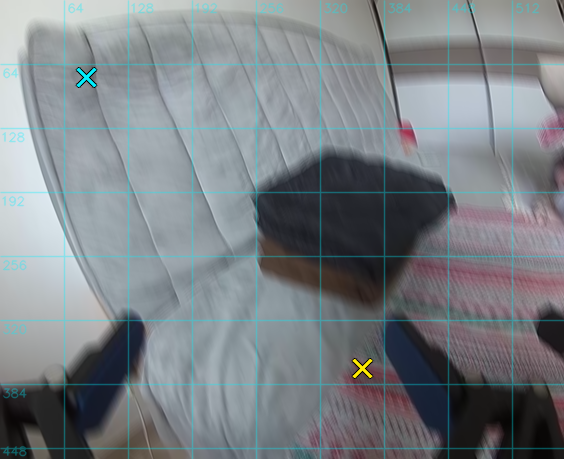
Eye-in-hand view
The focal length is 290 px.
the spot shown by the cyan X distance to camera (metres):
0.381
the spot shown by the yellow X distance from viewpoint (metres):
0.347
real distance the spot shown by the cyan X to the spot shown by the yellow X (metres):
0.665
